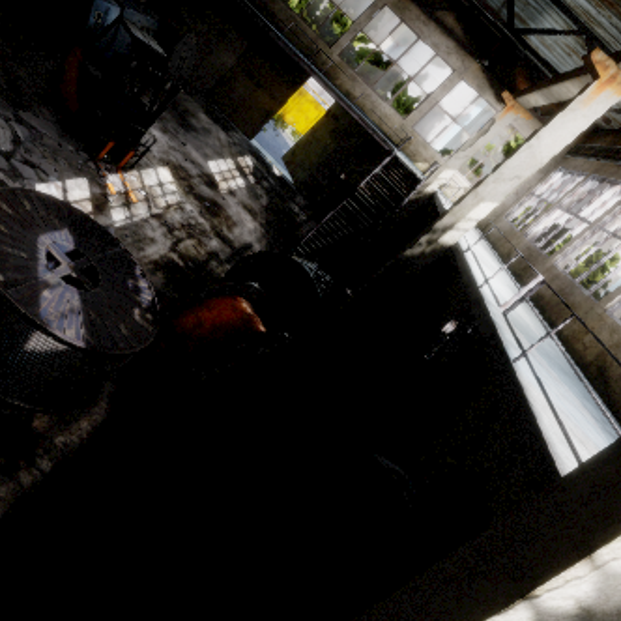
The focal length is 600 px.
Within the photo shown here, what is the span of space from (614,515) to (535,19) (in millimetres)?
18497

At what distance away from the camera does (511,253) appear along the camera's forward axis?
18.2 m

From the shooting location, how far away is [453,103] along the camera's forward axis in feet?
233

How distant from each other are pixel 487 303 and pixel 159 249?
21.1ft

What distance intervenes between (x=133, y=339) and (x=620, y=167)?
15.6 metres

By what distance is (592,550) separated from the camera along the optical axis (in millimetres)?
2342

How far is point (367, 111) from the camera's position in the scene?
23.1 meters

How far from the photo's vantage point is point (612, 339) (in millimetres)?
10273

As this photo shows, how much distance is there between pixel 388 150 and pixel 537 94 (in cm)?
618

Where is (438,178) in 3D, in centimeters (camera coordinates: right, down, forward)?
(422, -461, 2025)

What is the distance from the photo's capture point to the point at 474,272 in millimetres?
9170

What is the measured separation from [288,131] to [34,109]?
26.2m

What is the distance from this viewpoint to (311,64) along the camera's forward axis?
2230cm

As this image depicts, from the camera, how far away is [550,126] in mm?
10138

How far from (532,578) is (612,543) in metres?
0.32

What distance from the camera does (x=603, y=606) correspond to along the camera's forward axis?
2.38m

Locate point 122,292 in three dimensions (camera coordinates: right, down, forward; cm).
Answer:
(-191, -22, 591)

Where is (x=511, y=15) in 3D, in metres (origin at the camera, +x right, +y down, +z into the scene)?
(5.08, -7.59, 14.86)
